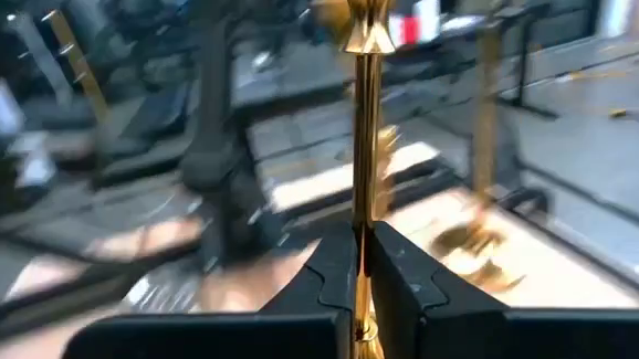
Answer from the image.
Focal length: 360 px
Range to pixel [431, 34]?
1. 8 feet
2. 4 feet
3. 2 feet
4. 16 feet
1
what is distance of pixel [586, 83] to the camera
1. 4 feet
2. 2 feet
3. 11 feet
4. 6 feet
3
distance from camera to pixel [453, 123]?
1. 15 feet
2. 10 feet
2
